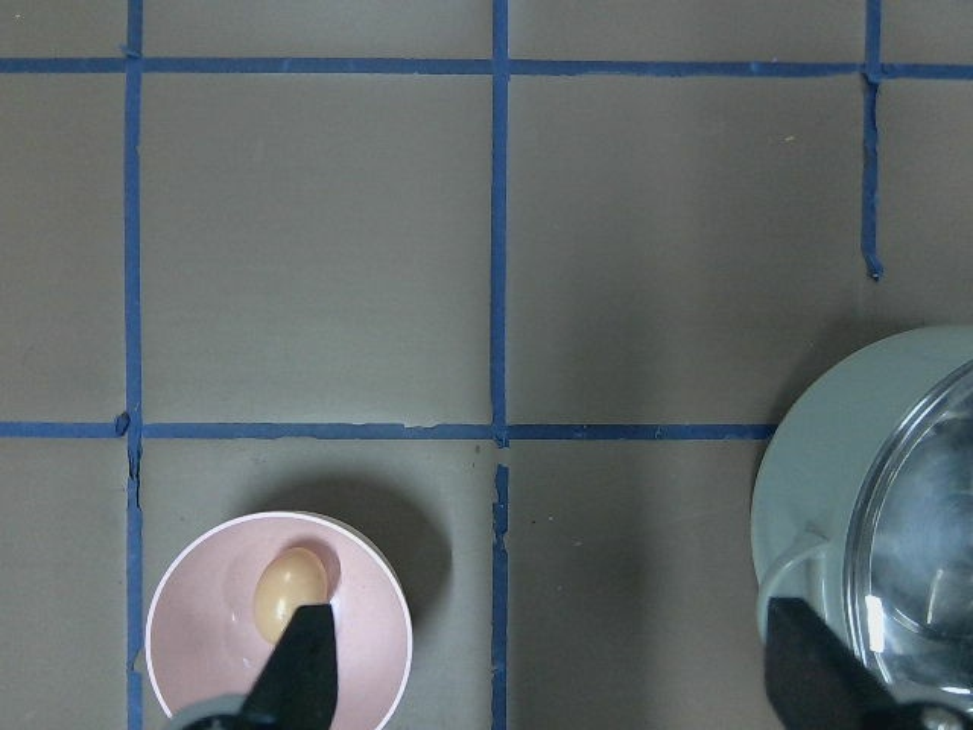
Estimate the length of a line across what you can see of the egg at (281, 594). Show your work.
Physical span ≈ 5.0 cm
Edges: (254, 617), (320, 563)
Apparent span = √((320 - 254)² + (617 - 563)²) = 85 px
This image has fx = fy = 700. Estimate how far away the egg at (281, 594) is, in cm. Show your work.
Depth = focal length · physical span / apparent span = 700 · 5.0 / 85 = 41.2 cm
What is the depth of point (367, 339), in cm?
46.3
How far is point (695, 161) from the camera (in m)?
0.46
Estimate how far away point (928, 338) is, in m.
0.39
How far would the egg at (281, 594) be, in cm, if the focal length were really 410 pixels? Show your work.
Depth = focal length · physical span / apparent span = 410 · 5.0 / 85 = 24.1 cm
